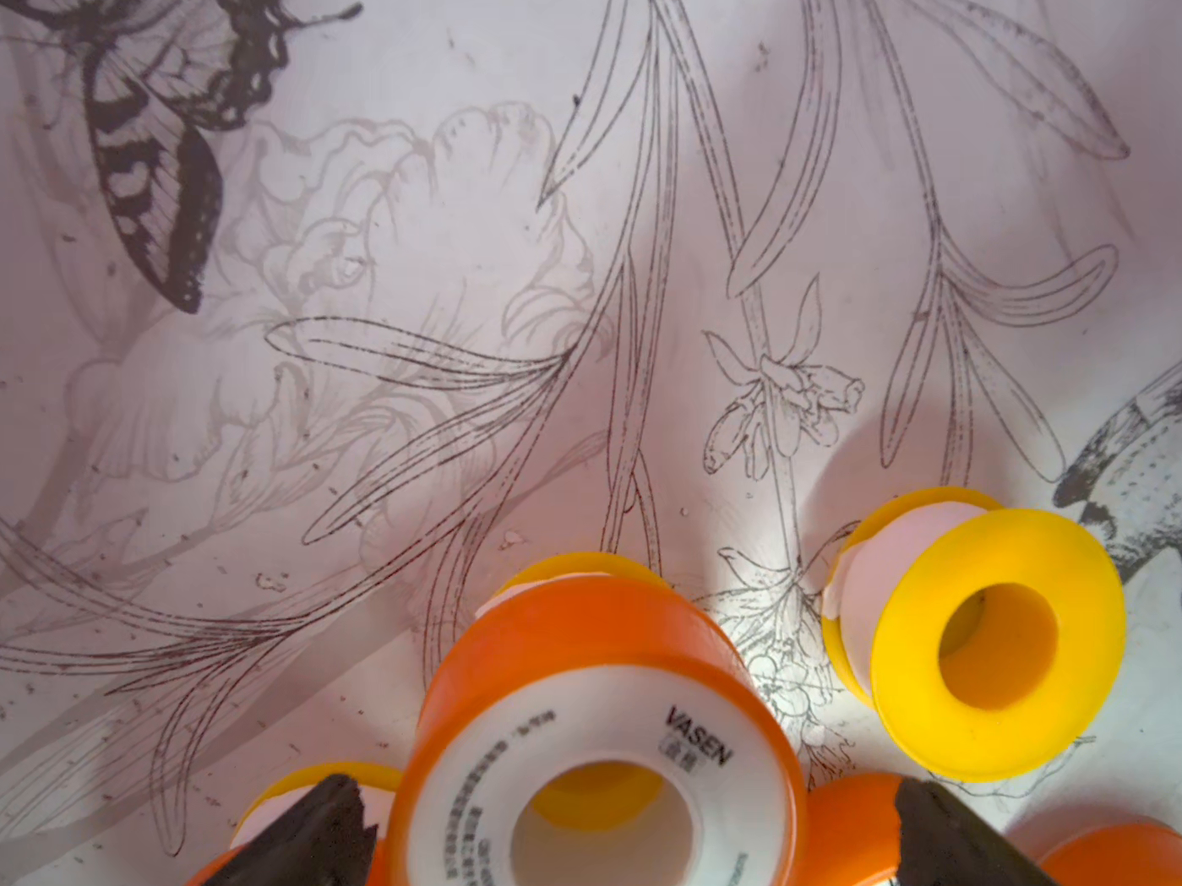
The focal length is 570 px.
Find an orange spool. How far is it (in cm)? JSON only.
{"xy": [598, 694], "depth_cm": 8.5}
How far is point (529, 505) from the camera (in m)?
0.129
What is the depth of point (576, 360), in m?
0.125
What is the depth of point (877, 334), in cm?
13.0
